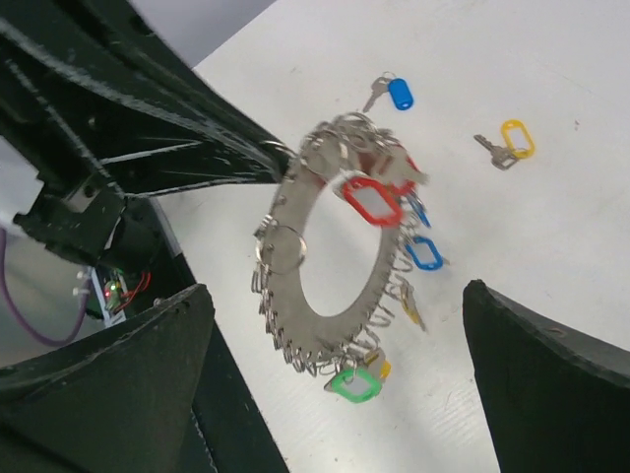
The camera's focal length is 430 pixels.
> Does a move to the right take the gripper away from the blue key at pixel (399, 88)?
No.
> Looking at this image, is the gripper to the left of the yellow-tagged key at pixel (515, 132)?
Yes.
